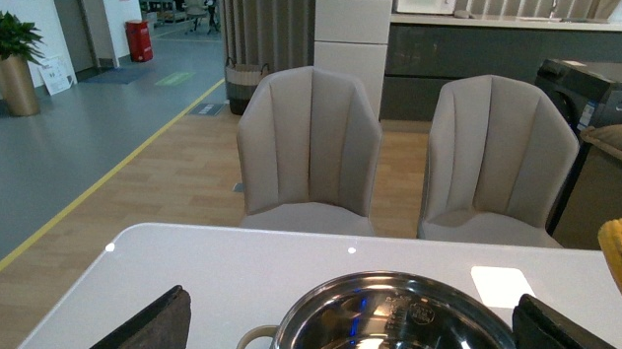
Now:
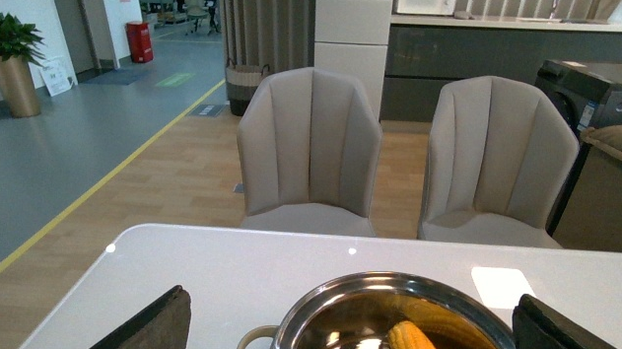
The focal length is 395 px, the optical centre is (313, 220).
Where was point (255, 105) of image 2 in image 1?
[255, 105]
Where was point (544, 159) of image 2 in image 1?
[544, 158]
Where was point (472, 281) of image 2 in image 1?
[472, 281]
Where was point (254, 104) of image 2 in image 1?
[254, 104]
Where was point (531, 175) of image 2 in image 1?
[531, 175]
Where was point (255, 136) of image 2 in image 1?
[255, 135]
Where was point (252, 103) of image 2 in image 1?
[252, 102]
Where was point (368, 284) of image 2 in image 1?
[368, 284]
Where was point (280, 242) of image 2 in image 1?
[280, 241]
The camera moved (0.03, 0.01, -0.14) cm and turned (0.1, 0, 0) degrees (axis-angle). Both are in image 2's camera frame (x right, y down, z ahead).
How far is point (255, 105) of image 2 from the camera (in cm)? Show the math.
Same point in image 1: (255, 105)
Lens distortion: small
Without the rotation = (255, 105) rotated by (-0.1, 0, 0) degrees = (255, 106)
Disparity in y = 106 − 105 = 1 px, too small to triangulate
Depth ≈ 128.5 cm
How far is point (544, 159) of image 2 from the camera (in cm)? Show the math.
Same point in image 1: (544, 158)
Lens distortion: small
Without the rotation = (544, 158) rotated by (-0.1, 0, 0) degrees = (544, 159)
Disparity in x = 544 − 544 = 0 px, too small to triangulate
Depth ≈ 124.4 cm
